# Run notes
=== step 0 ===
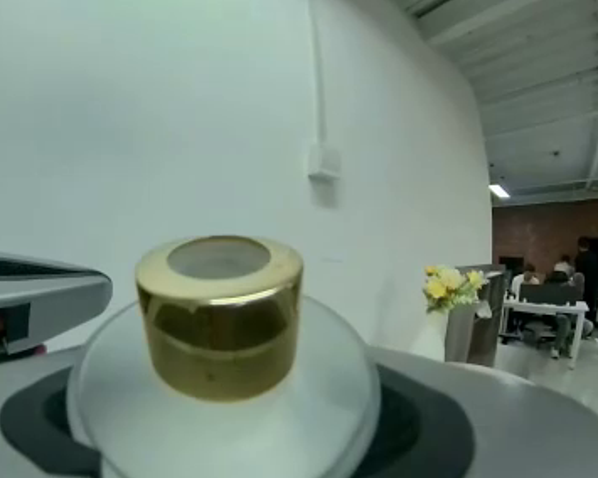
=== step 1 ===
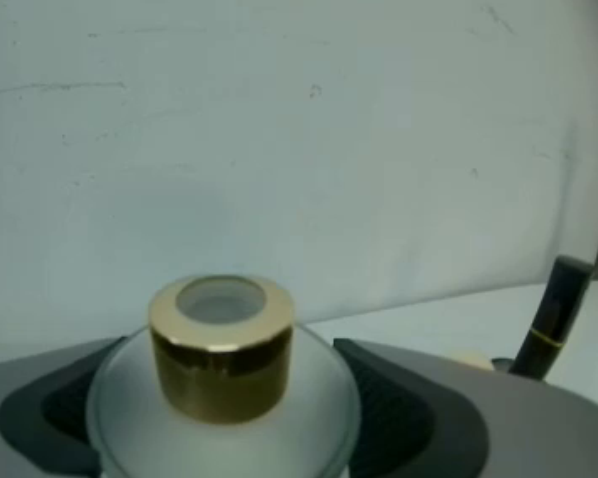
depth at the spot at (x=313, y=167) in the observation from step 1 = 18.0 cm.
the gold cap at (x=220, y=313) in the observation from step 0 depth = 6.1 cm.
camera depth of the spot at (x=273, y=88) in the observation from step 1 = 15.1 cm.
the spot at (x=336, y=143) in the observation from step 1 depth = 18.1 cm.
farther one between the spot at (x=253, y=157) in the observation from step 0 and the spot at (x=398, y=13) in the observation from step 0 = The spot at (x=398, y=13) in the observation from step 0.
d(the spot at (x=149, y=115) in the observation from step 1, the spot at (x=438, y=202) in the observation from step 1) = 25.6 cm.
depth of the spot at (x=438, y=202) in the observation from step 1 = 24.2 cm.
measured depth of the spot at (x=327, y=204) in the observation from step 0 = 71.8 cm.
